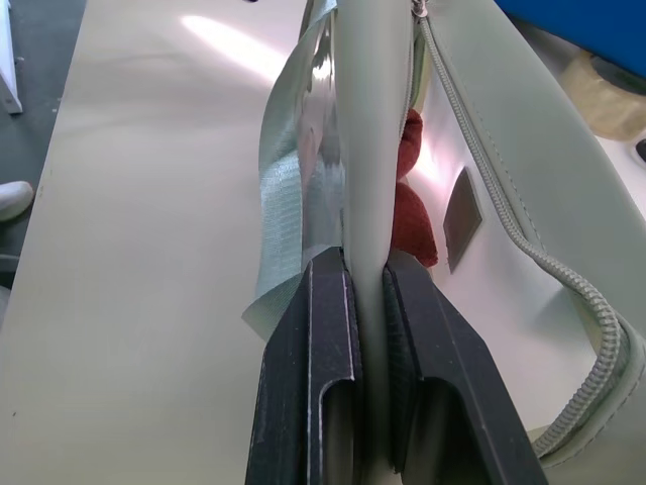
The distance from the camera to the spot at (374, 300) is 7.4 centimetres.
Weighing the spot at (378, 256) against the spot at (201, 42) for camera distance, the nearer is the spot at (378, 256).
Looking through the camera, the spot at (407, 342) is about 6.1 centimetres away.
The camera depth at the spot at (362, 328) is 7.2 centimetres.
The distance from the camera to the spot at (586, 305) comes out to 7.7 centimetres.
The camera depth at the spot at (608, 347) is 6.8 centimetres.
